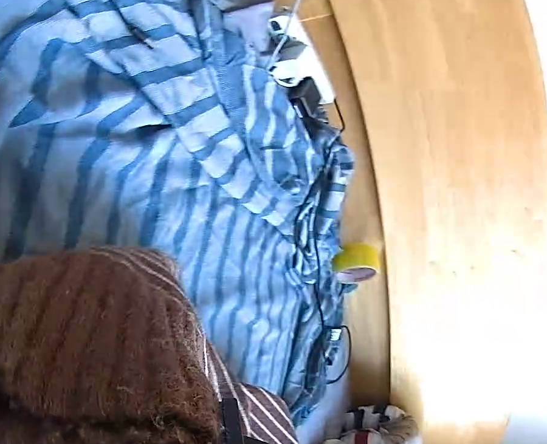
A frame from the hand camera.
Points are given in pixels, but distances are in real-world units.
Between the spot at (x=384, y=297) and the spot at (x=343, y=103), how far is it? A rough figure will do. 38 cm.
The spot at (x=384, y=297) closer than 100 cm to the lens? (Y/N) Y.
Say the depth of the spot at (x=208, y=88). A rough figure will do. 33 cm.
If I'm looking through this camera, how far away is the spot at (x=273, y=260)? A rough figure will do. 49 cm.
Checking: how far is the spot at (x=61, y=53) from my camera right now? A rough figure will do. 21 cm.
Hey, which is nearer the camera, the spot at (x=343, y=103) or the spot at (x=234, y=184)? The spot at (x=234, y=184).
